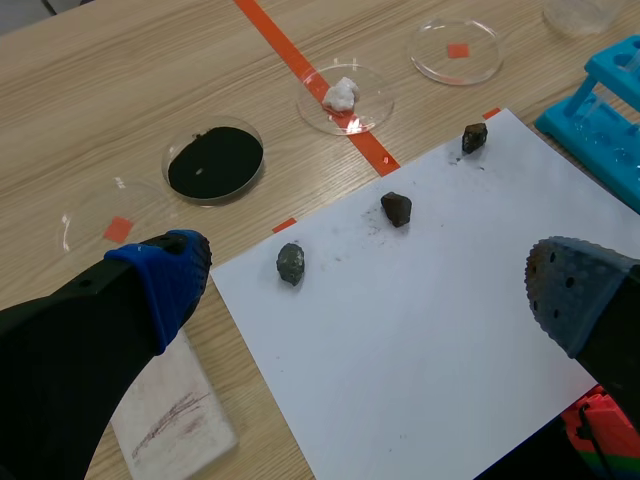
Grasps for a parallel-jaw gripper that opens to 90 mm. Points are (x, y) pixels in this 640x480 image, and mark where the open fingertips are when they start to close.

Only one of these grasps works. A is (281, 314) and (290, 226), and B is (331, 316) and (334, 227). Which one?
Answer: A

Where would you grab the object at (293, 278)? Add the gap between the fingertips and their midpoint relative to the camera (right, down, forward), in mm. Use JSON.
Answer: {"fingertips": [[265, 266], [319, 270]], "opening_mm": 41, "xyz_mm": [-23, 16, 293]}

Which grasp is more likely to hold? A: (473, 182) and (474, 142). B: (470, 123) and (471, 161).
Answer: B

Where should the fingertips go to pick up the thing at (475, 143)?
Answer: [[458, 126], [485, 156]]

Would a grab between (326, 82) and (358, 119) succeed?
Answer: Yes

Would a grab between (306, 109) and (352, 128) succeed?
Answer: No

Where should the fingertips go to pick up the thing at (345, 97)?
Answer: [[320, 90], [366, 107]]

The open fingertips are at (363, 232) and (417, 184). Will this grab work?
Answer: Yes

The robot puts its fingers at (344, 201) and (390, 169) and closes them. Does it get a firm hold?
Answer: No

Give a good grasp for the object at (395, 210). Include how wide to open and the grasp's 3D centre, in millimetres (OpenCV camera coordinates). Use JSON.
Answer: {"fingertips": [[378, 227], [413, 197]], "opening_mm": 40, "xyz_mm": [57, -28, 310]}

